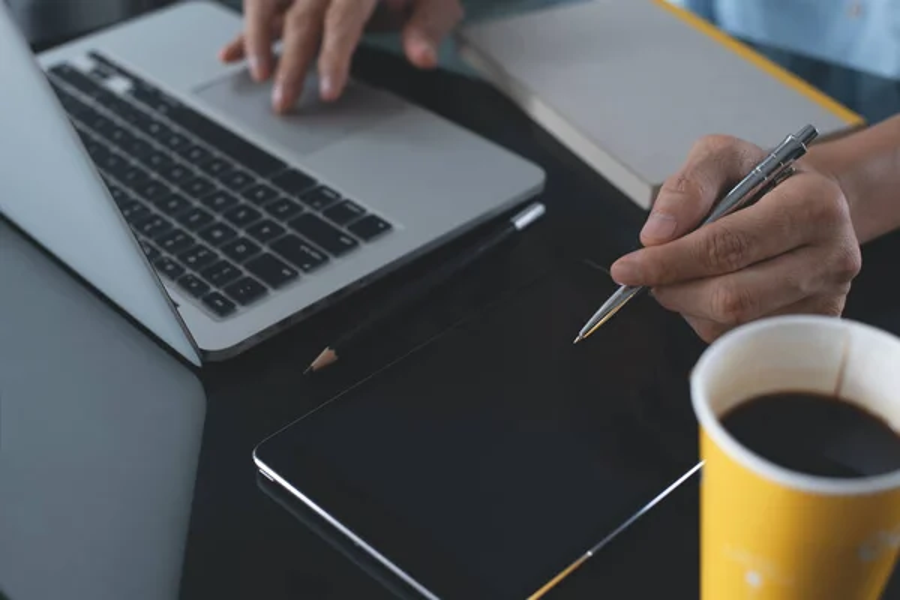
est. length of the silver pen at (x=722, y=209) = 0.146 m
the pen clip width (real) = 0.005 m
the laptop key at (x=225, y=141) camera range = 0.962 m
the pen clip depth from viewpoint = 0.780 m
